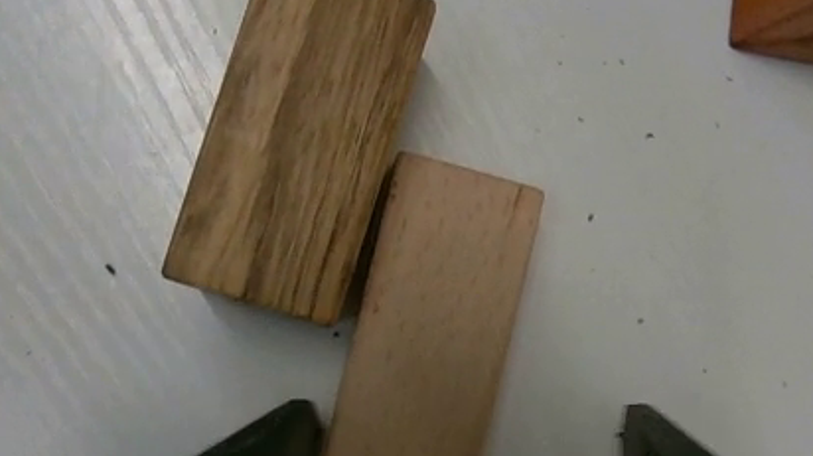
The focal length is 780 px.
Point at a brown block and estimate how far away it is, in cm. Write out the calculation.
Pixel: (298, 129)
Edges: (214, 106), (391, 163)
Size in the image = √((391 − 214)² + (163 − 106)²) = 186 px
True size ≈ 3.0 cm
Depth = focal length × true size / size in the image = 780 × 3.0 / 186 = 12.6 cm
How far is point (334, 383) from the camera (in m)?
0.159
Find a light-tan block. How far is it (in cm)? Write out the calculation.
Pixel: (421, 368)
Edges: (342, 376), (492, 412)
Size in the image = √((492 − 342)² + (412 − 376)²) = 154 px
True size ≈ 3.0 cm
Depth = focal length × true size / size in the image = 780 × 3.0 / 154 = 15.2 cm
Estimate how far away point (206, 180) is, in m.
0.126
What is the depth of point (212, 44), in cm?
15.3
